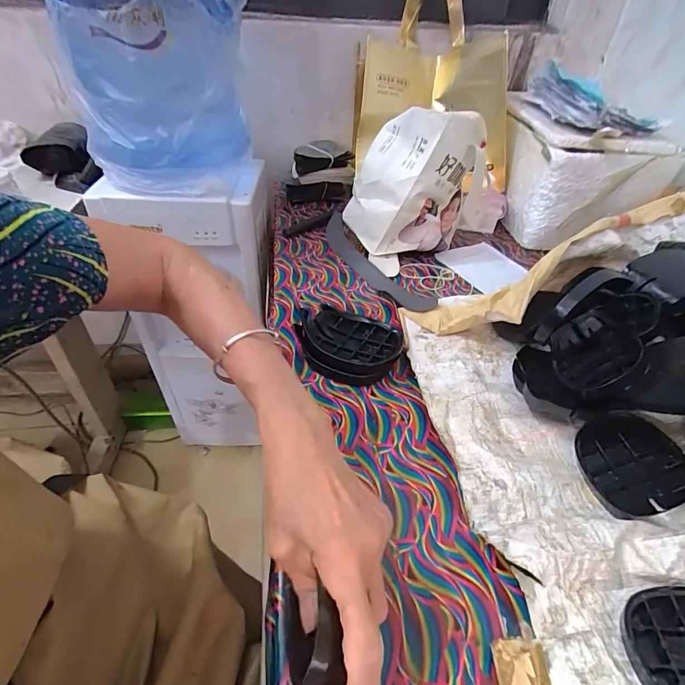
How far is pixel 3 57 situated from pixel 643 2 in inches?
53.63

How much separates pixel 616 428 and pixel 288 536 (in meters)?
0.393

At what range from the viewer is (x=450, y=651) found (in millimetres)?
297

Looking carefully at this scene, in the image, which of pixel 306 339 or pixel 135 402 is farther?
pixel 135 402

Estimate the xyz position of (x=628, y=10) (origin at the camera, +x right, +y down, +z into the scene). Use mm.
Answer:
(651, -754, 875)

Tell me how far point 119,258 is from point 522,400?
474 millimetres

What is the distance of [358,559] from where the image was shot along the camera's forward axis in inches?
8.29

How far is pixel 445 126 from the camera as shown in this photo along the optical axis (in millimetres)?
622

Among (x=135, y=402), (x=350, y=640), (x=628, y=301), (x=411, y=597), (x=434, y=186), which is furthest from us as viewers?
(x=135, y=402)

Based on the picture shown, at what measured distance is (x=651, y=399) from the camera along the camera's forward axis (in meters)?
0.364

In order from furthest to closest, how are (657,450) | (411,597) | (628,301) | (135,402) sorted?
(135,402)
(628,301)
(657,450)
(411,597)

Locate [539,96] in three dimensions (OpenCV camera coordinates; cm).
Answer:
(42.0, -52.4, 82.0)

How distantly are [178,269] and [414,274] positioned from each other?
1.492 ft

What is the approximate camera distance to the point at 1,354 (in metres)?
0.270

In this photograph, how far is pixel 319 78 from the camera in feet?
2.976

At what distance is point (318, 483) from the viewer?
9.32 inches

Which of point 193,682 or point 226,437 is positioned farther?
point 226,437

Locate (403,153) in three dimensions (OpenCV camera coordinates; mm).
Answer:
(102, -318, 647)

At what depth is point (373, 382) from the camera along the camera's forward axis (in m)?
0.494

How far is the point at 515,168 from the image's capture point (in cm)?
83.6

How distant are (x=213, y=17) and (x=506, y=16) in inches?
31.44

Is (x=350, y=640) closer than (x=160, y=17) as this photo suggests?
Yes

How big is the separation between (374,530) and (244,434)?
0.950 metres
